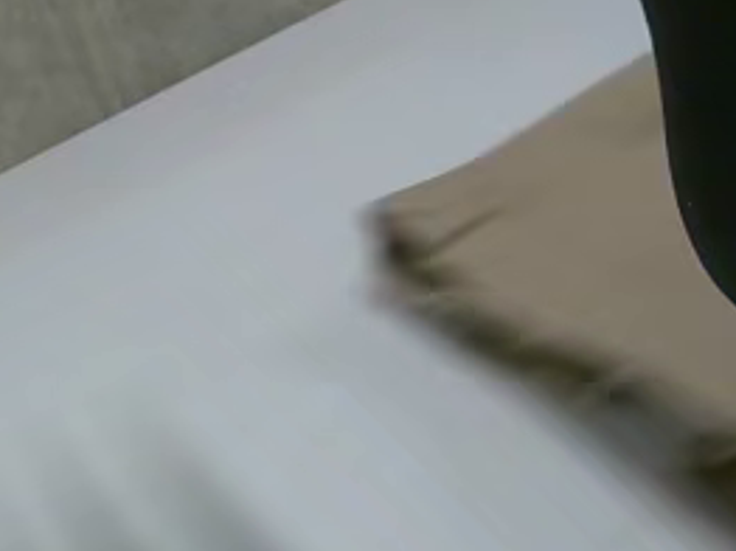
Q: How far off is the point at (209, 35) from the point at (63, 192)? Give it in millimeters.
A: approx. 191 millimeters
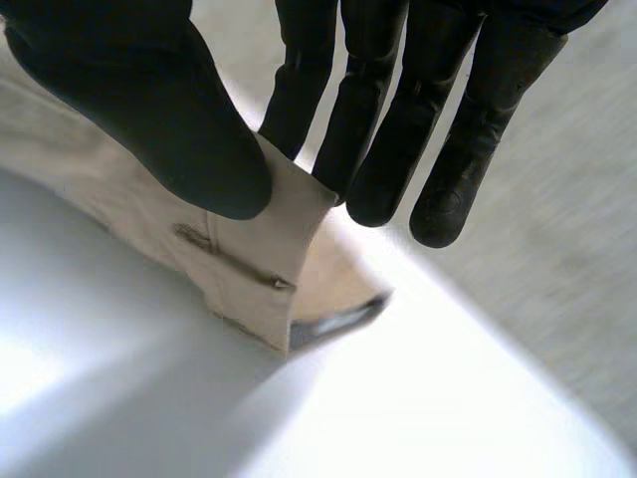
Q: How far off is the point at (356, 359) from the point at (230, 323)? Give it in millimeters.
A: approx. 127 millimeters
